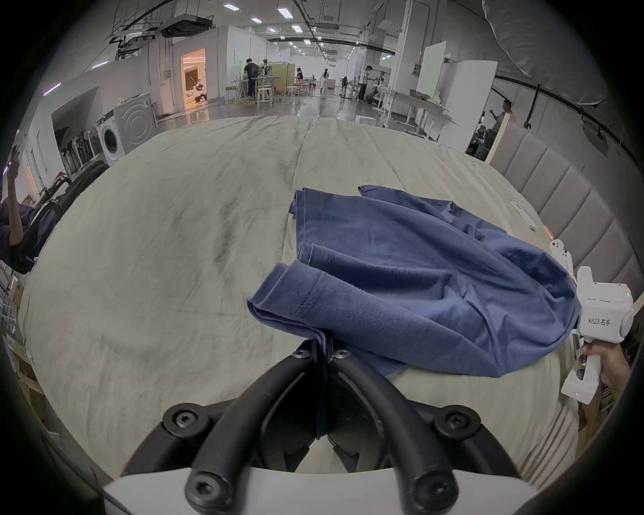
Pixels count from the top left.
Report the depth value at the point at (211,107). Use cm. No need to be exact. About 371 centimeters.
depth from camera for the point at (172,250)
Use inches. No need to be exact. It's roughly 8 inches from the lens.
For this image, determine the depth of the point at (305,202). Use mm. That's 242 millimeters.
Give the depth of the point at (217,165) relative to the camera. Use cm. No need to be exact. Its depth is about 34 centimeters.
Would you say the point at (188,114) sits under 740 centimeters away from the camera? yes
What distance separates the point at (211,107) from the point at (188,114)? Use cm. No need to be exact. About 70 centimeters, straight-line.
